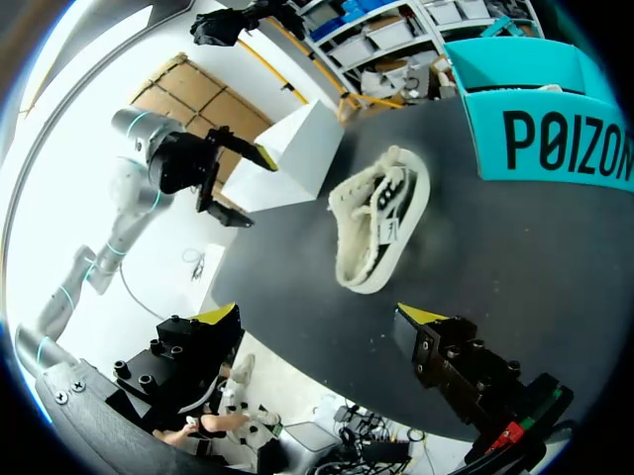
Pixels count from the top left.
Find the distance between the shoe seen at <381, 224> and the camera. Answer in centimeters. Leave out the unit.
27.1

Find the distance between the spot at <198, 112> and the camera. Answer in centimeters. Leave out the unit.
117.5

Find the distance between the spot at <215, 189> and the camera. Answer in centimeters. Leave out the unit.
131.1

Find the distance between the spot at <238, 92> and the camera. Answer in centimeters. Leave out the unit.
145.2

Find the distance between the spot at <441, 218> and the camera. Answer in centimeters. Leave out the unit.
28.3

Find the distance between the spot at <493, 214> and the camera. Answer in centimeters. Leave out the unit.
22.2

